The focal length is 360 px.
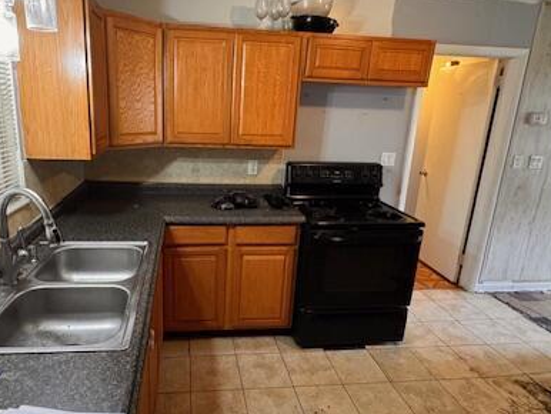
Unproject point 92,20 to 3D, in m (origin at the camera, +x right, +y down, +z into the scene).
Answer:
(-0.93, -0.93, 1.68)

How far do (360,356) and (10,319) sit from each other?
7.02 feet

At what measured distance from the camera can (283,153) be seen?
2950 mm

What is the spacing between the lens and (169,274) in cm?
232

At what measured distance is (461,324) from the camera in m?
3.13

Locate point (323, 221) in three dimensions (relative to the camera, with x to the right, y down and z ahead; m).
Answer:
(0.28, 0.09, 2.40)

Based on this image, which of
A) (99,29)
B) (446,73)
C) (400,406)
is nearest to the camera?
(99,29)

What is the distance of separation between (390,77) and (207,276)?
185 cm

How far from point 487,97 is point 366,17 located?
1.33 metres

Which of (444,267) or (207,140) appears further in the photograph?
(444,267)

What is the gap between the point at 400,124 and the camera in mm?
3131

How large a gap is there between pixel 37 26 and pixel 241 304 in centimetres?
199

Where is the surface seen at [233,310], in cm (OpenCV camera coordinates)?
(-32, 71, 252)

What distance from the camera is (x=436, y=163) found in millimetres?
3981

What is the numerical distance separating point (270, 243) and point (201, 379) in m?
0.93

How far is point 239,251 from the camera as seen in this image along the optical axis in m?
2.42

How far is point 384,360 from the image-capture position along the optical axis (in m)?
2.58

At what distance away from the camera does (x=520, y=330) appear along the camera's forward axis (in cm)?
314

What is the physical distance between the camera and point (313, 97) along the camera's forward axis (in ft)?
9.53

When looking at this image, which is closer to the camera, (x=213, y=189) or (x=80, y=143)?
(x=80, y=143)

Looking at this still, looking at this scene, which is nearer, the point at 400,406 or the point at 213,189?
the point at 400,406

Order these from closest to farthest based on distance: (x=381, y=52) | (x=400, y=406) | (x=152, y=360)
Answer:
(x=152, y=360) < (x=400, y=406) < (x=381, y=52)

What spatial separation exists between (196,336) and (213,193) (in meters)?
1.08
